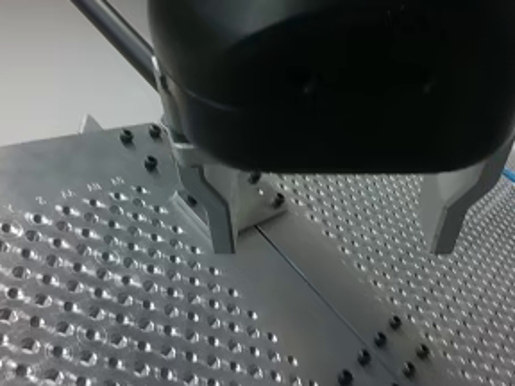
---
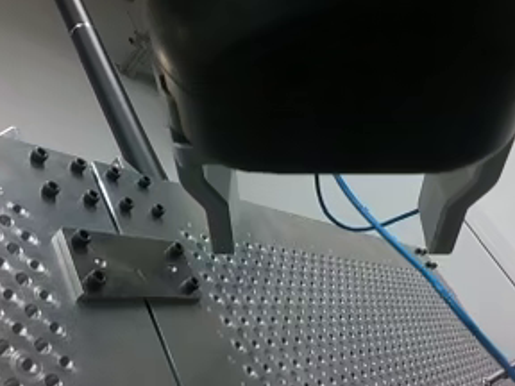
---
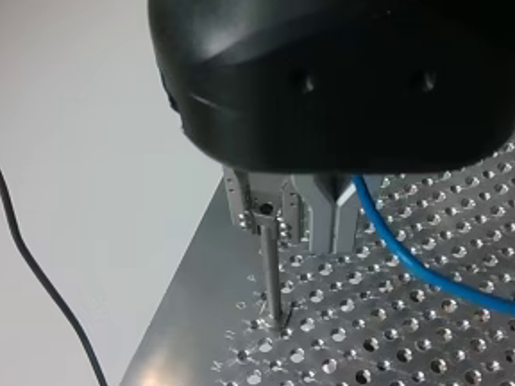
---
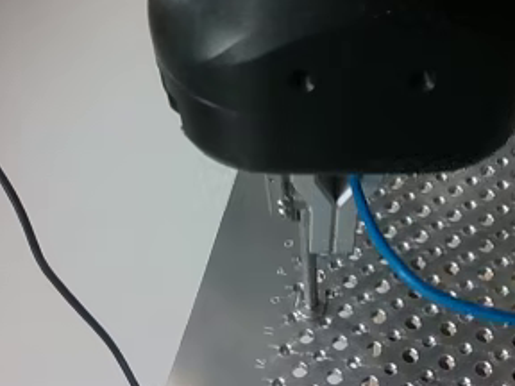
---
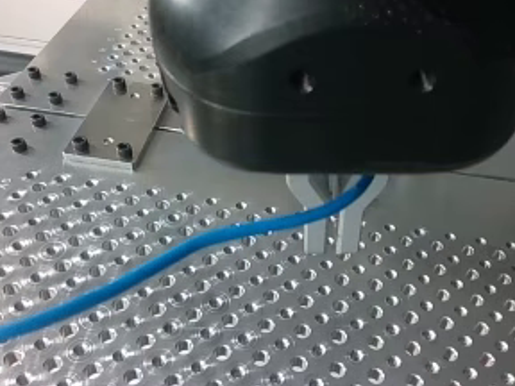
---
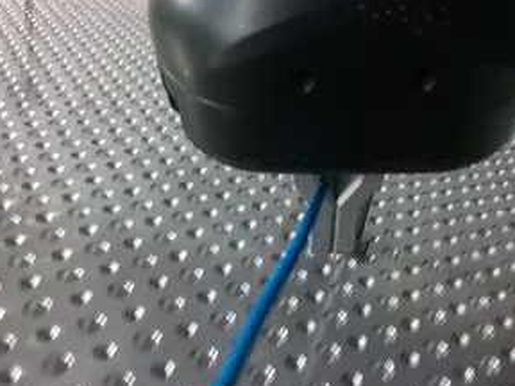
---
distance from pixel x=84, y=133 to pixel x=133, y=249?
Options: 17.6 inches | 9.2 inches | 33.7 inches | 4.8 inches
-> 4.8 inches
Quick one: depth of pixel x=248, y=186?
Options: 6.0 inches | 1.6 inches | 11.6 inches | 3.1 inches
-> 11.6 inches
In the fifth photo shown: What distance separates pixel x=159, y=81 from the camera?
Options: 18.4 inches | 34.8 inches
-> 18.4 inches
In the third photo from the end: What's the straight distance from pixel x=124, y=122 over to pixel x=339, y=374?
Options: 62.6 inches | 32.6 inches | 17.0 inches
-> 32.6 inches
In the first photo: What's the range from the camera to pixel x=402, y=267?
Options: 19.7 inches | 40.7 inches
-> 19.7 inches
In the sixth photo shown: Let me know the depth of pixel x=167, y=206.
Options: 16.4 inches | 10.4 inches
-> 10.4 inches
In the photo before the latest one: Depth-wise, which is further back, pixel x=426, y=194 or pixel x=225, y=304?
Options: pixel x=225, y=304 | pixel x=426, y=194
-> pixel x=426, y=194
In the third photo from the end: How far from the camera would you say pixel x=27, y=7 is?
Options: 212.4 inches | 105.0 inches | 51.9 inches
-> 51.9 inches
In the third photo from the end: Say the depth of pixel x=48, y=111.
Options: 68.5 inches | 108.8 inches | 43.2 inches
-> 43.2 inches
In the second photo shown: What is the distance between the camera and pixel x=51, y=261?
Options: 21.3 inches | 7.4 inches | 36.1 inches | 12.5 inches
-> 12.5 inches
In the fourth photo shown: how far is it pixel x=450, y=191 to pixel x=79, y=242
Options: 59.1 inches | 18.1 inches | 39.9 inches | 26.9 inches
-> 26.9 inches
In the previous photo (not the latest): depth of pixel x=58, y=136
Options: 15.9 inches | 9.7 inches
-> 15.9 inches
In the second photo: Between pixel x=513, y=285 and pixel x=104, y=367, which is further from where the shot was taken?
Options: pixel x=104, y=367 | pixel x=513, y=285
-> pixel x=513, y=285
